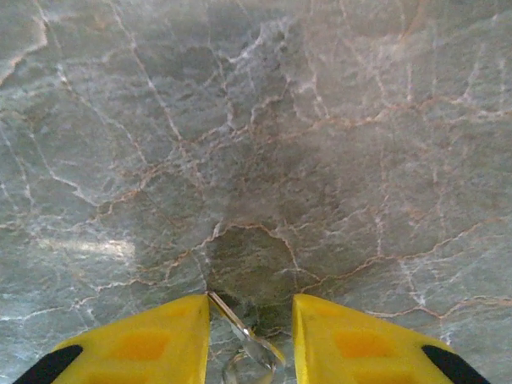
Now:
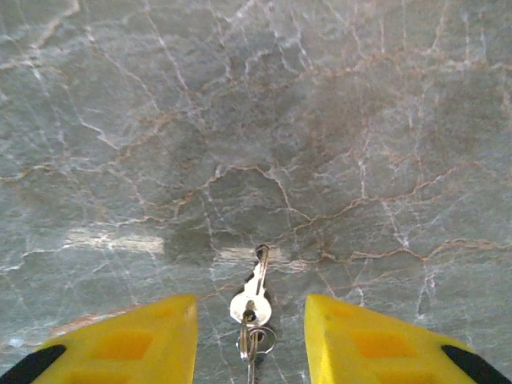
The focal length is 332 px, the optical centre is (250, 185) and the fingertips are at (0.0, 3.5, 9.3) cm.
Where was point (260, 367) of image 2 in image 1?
out of view
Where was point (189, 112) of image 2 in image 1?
[183, 165]
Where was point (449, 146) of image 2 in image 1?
[475, 202]
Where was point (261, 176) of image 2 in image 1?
[265, 235]
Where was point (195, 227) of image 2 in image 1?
[189, 289]
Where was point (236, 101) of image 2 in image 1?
[239, 153]
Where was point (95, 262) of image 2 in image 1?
[71, 329]
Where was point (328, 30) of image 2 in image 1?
[348, 74]
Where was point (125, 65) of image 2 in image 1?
[106, 111]
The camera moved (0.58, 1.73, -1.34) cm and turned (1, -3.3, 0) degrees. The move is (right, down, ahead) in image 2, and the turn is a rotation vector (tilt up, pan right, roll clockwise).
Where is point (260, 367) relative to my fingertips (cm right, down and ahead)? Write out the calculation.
Match in image 1: out of view, so can't triangulate
Depth by eye ≈ 12.3 cm
Right of the camera = (x - centre x) × depth / focal length = (260 - 250) × 12.3 / 332 = 0.4 cm
Down from the camera = (y - centre y) × depth / focal length = (367 - 185) × 12.3 / 332 = 6.7 cm
From the fingertips = (right, down, depth) - fingertips = (0.4, 6.7, 12.3) - (0.0, 3.5, 9.3) = (0.4, 3.2, 3.0) cm
Would the fingertips close on that exact spot? no
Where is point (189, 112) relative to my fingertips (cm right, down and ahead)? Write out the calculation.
Match in image 1: (183, 165)
Lens distortion: small
With the camera's turn undone = (183, 165) rotated by (-1, 3.3, 0) degrees = (203, 171)
Disparity in y = 171 - 112 = 59 px
Pixels from centre = 171 - 185 = -14 px
Depth = (focal length × move down - pixels from centre × move ahead) / disparity = (332 × 1.73 - (-14) × (-1.34)) / 59 = (574.36 - 18.76) / 59 = 555.6 / 59 = 9.4 cm
Right of the camera = (x - centre x) × depth / focal length = (189 - 250) × 9.4 / 332 = -1.7 cm
Down from the camera = (y - centre y) × depth / focal length = (112 - 185) × 9.4 / 332 = -2.1 cm
From the fingertips = (right, down, depth) - fingertips = (-1.7, -2.1, 9.4) - (0.0, 3.5, 9.3) = (-1.7, -5.6, 0.1) cm
Would the fingertips close on that exact spot? no
